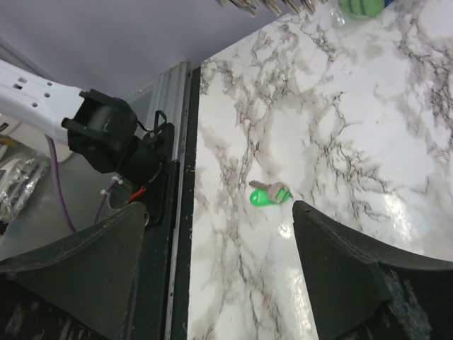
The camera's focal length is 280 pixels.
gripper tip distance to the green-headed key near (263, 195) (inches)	7.1
